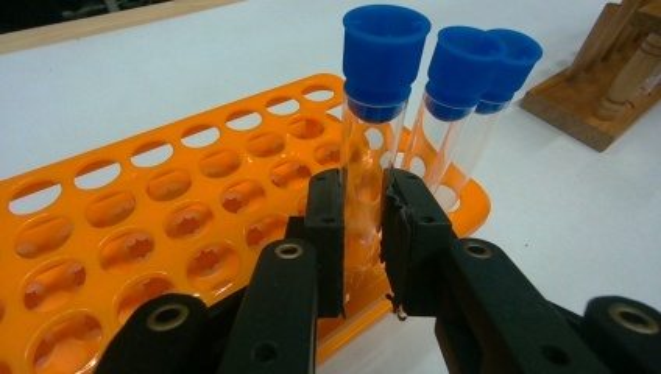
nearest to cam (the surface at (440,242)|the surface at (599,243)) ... the surface at (440,242)
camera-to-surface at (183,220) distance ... 13.5 cm
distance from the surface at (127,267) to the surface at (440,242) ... 10.8 cm
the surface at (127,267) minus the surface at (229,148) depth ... -3.6 cm
